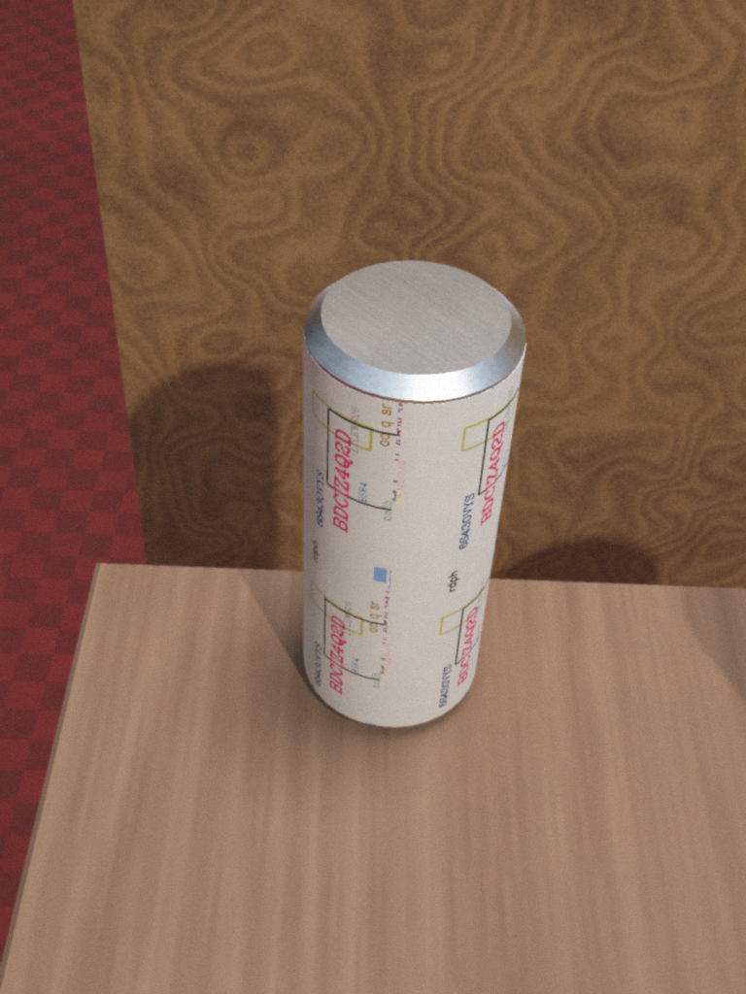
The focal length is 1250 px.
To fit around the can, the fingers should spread 0.05 m.
